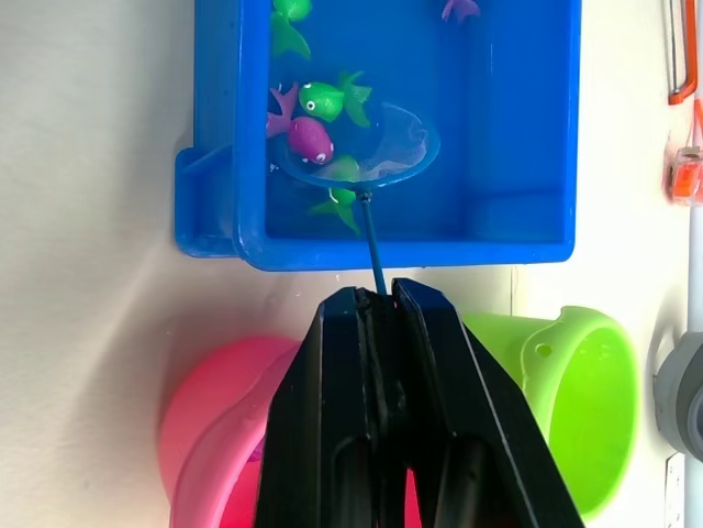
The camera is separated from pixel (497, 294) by 32 centimetres.
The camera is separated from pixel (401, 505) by 6 centimetres.
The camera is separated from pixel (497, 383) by 6 centimetres.
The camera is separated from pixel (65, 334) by 16 centimetres.
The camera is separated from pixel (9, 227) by 15 centimetres.
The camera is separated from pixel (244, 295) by 20 centimetres.
